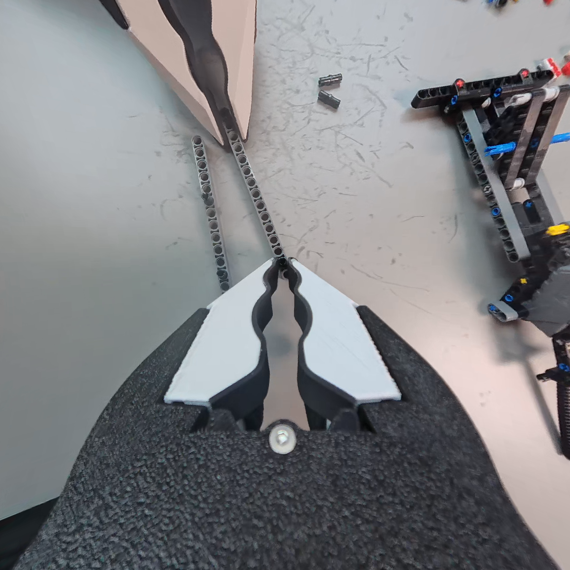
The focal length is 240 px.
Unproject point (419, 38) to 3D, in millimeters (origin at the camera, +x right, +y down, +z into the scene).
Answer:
(99, -182, 176)

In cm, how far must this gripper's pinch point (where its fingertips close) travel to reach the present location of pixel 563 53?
27.1

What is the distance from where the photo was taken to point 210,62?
16.5 centimetres

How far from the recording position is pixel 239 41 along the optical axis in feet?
0.402

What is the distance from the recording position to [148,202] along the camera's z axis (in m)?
0.158

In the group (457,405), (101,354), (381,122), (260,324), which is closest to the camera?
(457,405)

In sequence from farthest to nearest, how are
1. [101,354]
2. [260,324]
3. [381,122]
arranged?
[381,122] → [101,354] → [260,324]

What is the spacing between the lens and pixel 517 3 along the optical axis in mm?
183

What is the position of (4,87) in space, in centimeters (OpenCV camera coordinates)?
(-18.0, -12.7, 15.4)

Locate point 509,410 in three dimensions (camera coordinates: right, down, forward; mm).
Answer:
(159, 89, 169)

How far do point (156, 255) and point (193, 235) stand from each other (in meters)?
0.027

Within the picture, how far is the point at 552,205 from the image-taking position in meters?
0.157

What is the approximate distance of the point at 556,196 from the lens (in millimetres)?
179

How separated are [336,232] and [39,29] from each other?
9.31 inches

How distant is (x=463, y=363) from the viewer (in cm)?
16.9

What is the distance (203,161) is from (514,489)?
307mm

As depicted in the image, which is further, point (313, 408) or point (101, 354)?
point (101, 354)

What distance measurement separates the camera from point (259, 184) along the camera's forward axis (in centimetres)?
16.4

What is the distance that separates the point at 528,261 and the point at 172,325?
0.234 m

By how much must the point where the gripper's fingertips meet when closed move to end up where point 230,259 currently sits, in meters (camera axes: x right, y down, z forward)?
(-0.037, -0.003, 0.008)

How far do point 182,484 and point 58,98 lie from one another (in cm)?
23.3

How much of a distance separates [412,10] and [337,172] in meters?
0.137

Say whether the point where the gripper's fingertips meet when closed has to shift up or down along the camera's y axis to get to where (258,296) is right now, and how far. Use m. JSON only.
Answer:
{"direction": "down", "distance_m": 0.019}

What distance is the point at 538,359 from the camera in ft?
0.566

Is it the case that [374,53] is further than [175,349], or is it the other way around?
[374,53]

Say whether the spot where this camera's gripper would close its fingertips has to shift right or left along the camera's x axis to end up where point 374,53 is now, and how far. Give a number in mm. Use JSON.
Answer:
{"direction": "right", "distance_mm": 65}

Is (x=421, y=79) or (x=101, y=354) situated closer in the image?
(x=101, y=354)
